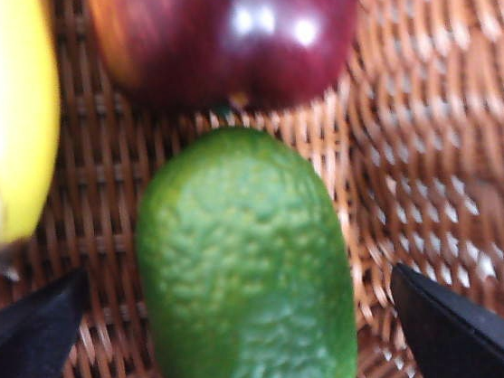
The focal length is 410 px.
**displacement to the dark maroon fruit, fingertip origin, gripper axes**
4 mm left / 70 mm up / 17 mm back

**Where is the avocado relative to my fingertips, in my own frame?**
1 mm right / 21 mm up / 28 mm back

